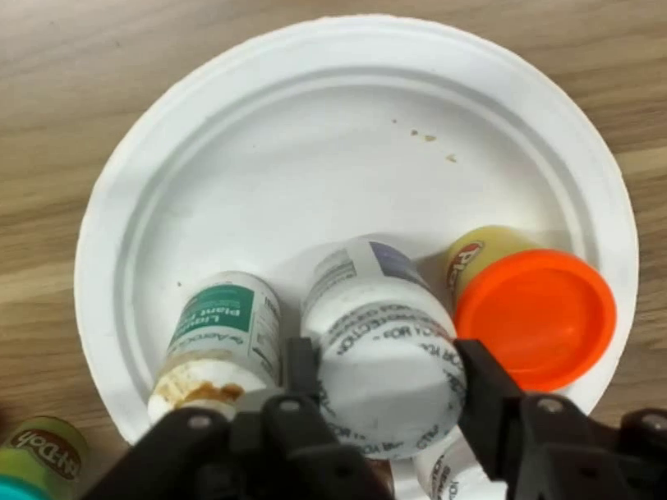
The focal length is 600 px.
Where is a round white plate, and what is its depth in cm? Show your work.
Position in the image: (369, 125)
Edges: (78, 241), (628, 202)
Size in the image = √((628 − 78)² + (241 − 202)²) = 551 px
Actual size ≈ 20.3 cm
Distance from the camera = focal length × actual size ÷ size in the image = 600 × 20.3 ÷ 551 = 22.1 cm
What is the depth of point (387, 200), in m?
0.238
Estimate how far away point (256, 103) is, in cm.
21.1
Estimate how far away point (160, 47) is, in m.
0.220
